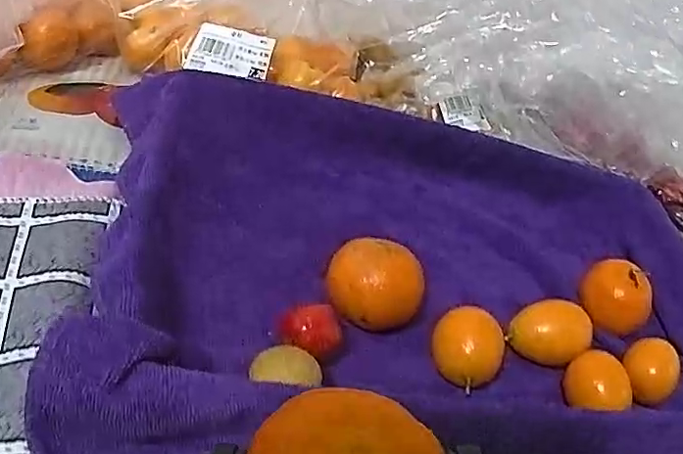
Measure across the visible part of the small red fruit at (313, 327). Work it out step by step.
Actual size ~ 2.4 cm
Endpoints: (285, 314), (342, 340)
Size in pixels = sqrt((342 - 285)**2 + (340 - 314)**2) = 63 px
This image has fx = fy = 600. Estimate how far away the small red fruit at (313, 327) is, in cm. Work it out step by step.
Depth = focal length * actual size / size in pixels = 600 * 2.4 / 63 = 22.9 cm
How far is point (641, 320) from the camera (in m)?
0.299
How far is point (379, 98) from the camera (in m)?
0.377
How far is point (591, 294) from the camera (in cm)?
30.4
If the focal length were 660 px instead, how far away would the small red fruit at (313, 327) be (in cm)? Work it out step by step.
Depth = focal length * actual size / size in pixels = 660 * 2.4 / 63 = 25.1 cm
